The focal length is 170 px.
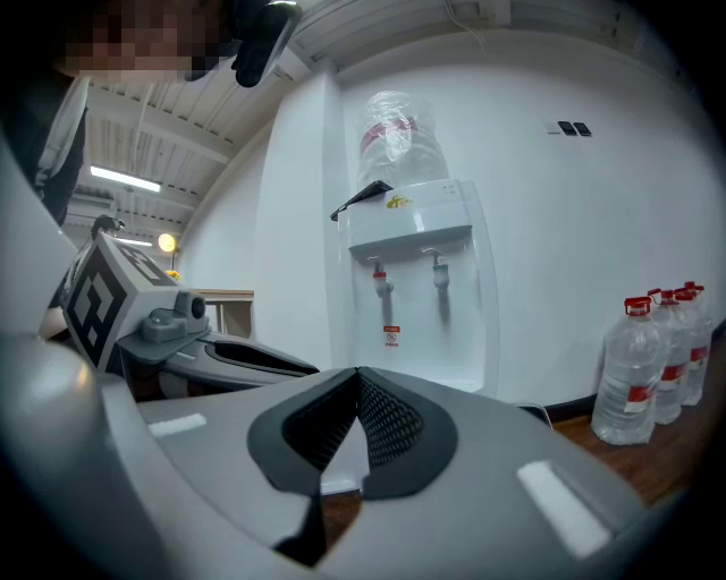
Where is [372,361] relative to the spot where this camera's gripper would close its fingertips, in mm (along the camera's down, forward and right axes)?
(112, 240, 28)

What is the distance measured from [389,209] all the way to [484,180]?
58.1 cm

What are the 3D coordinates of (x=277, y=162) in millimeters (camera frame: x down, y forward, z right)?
(-760, 859, -529)

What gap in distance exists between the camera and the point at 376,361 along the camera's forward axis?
345mm

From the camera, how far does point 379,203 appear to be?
0.325m

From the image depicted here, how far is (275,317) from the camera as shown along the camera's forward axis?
0.741 metres

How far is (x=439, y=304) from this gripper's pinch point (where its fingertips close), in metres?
0.248

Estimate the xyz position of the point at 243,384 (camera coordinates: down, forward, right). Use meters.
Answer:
(0.056, 0.076, -0.067)

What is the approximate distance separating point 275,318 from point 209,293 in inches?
23.67

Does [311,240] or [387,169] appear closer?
[387,169]

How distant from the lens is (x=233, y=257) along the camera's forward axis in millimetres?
1411

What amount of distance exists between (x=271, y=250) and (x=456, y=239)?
80.4 centimetres

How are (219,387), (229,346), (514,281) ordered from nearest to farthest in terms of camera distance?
(219,387), (229,346), (514,281)

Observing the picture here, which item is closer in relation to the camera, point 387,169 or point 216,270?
point 387,169

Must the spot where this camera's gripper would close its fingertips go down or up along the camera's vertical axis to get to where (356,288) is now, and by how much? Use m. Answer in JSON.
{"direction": "up", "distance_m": 0.046}

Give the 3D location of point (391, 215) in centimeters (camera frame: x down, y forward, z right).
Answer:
(-13.4, 31.4, 5.6)

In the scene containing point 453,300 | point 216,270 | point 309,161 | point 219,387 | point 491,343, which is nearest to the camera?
point 219,387

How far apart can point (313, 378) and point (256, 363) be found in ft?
0.275

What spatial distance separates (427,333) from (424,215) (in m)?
0.221

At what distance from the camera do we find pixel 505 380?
462 mm

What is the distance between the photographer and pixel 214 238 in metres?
1.704

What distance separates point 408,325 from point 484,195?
2.081ft

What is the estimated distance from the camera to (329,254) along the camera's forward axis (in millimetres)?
650

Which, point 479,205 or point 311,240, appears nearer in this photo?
point 479,205

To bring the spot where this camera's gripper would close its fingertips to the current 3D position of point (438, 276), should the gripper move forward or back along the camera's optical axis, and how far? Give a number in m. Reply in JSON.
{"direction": "forward", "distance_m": 0.158}

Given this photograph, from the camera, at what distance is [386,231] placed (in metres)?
0.318

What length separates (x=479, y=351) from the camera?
0.252 metres
